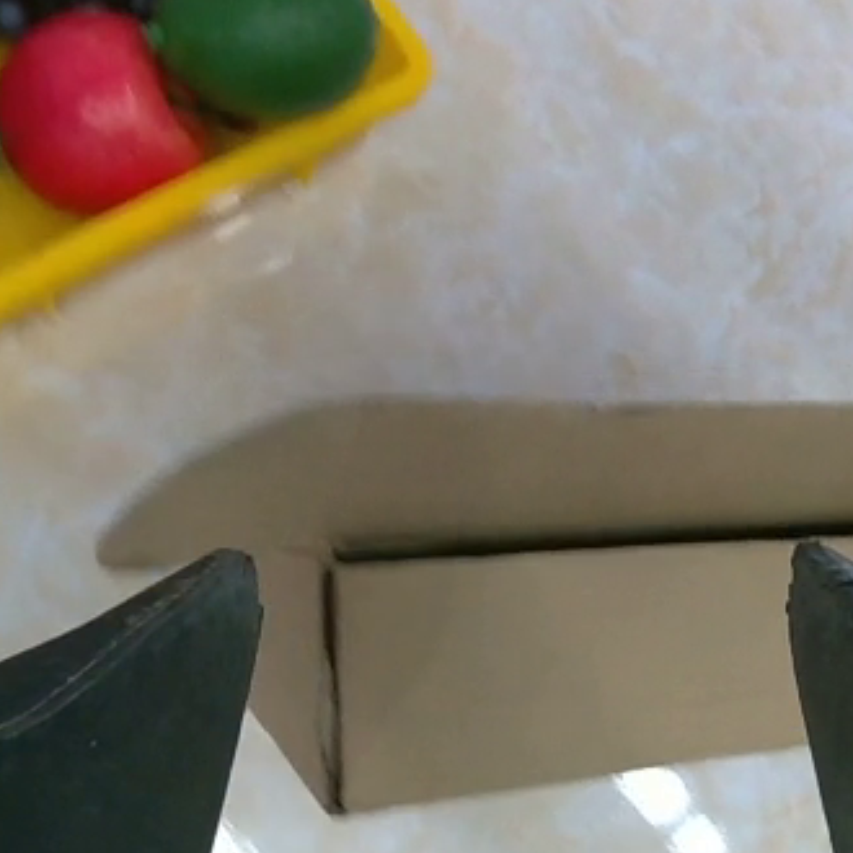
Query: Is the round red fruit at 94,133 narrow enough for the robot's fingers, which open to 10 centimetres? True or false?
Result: true
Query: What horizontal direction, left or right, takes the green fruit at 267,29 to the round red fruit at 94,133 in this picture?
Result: left
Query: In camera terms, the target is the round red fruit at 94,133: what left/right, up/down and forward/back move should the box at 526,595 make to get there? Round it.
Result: left: 15 centimetres; up: 15 centimetres; forward: 11 centimetres
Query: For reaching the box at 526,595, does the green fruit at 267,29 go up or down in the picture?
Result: down
